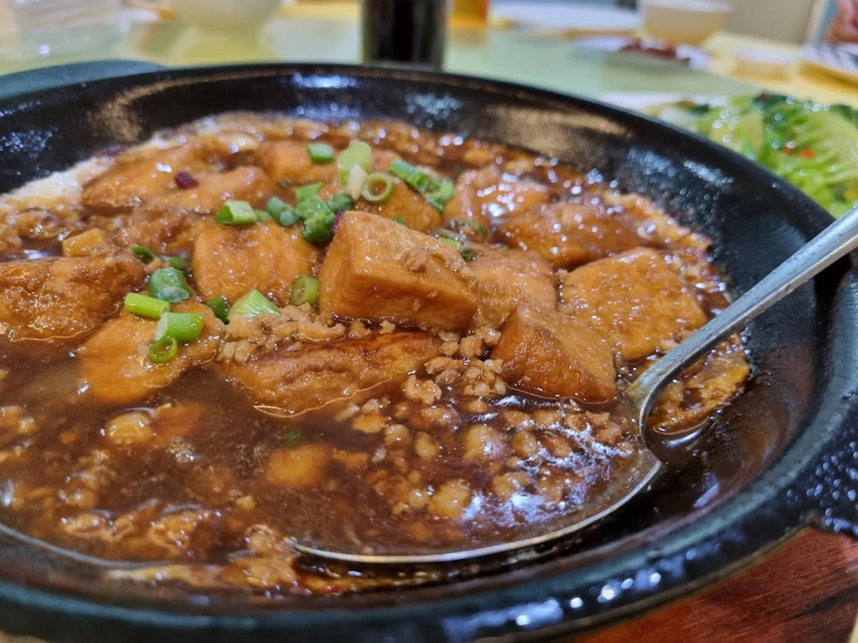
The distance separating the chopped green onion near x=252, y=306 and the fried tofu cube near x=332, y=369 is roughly 3.1 centimeters.
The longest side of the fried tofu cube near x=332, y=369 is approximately 5.2 centimeters.
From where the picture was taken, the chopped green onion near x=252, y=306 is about 24.0 centimeters away.
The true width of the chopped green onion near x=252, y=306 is 0.7 centimeters.
